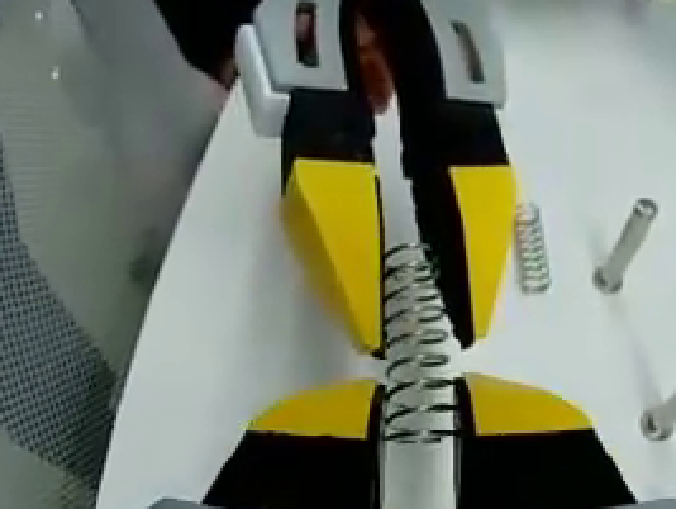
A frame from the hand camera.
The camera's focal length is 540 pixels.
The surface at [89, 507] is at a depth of 0.223 metres.
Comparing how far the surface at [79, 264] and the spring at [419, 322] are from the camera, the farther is the surface at [79, 264].
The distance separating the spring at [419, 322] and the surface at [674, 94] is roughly 0.390 metres.
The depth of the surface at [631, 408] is 0.212 metres.
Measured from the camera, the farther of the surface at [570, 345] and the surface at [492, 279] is the surface at [570, 345].
